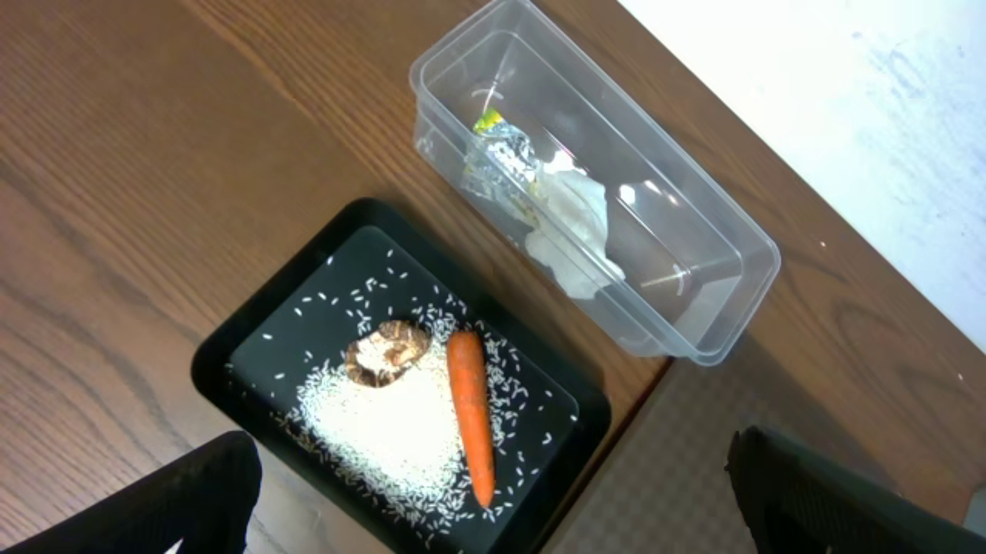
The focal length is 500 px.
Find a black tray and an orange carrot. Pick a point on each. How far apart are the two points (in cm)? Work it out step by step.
Black tray: at (367, 243), depth ≈ 41.5 cm
Orange carrot: at (467, 368), depth ≈ 38.8 cm
Offset across the image ≈ 13.0 cm
Depth offset = 41.5 - 38.8 = 2.7 cm
Total distance = √(offset across the image² + depth offset²) = √(13.0² + 2.7²) = 13.3 cm
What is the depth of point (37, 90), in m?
0.377
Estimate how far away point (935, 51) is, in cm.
41.5
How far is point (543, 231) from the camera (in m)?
0.401
